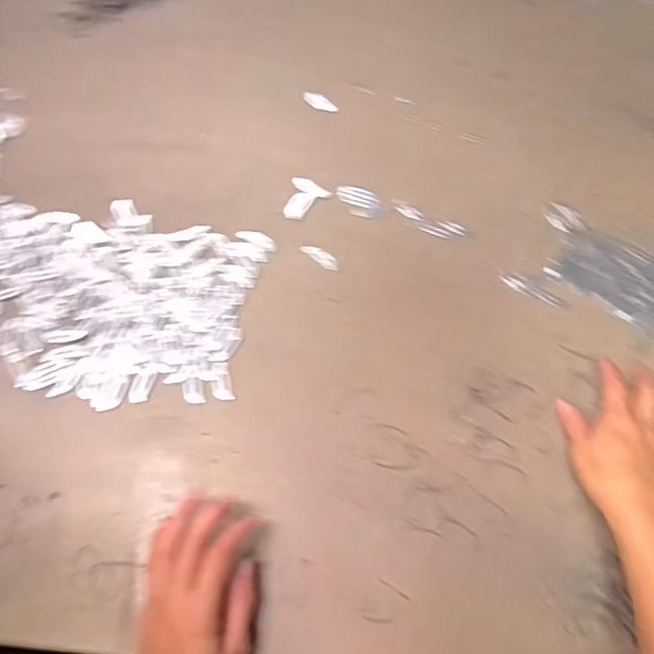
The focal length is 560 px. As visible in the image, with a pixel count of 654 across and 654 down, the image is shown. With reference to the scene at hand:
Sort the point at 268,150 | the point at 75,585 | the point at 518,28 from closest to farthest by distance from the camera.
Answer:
the point at 75,585
the point at 268,150
the point at 518,28

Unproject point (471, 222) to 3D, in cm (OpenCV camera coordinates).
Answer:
(15.3, -11.1, 57.6)

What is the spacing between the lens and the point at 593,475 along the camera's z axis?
1.360 ft

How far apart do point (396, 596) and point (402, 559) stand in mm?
27

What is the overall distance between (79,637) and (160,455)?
0.139 metres

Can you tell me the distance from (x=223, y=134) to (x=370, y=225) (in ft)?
0.670

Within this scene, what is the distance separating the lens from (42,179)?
1.999 ft

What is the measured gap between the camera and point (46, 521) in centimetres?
46.7

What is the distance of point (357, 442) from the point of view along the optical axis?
1.594 feet

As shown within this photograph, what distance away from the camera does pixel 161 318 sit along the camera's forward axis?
1.761 feet

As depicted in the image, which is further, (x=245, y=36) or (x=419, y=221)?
(x=245, y=36)

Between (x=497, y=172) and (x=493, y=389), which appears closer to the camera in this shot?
(x=493, y=389)

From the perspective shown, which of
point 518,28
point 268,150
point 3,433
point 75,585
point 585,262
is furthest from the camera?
point 518,28

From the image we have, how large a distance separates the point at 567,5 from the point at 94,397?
73.8 cm

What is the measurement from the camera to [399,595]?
440 millimetres

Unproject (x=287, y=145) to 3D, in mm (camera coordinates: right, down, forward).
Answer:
(-44, -206, 623)

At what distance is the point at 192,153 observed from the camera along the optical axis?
24.43 inches

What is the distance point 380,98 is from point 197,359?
0.378 meters

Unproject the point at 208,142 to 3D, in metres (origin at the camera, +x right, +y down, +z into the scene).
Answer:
(-0.134, -0.209, 0.626)

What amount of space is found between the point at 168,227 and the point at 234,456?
0.251 metres

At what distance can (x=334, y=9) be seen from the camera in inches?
27.67

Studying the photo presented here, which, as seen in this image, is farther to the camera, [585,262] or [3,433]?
[585,262]

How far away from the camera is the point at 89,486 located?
0.479 meters
